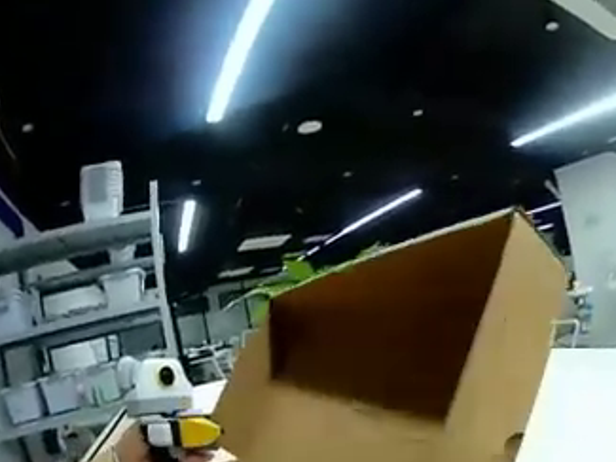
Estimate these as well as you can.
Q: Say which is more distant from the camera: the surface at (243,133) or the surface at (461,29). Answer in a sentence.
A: Comparing the surface at (461,29) and the surface at (243,133), the more distant object is the surface at (243,133).
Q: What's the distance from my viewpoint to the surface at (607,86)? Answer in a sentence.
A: The surface at (607,86) sits 2.68 metres from the camera.
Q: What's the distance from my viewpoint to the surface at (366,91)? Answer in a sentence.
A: From the viewpoint of this photo, the surface at (366,91) is 3.11 metres away.
